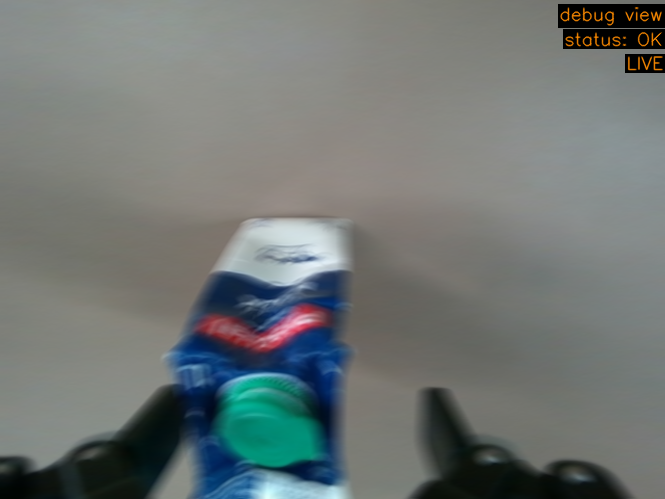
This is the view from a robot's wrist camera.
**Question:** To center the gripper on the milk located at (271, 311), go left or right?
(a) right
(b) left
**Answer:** b

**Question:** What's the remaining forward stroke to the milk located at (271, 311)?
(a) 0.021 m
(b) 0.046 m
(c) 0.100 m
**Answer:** a

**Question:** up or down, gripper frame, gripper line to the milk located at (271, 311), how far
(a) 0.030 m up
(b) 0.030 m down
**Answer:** a

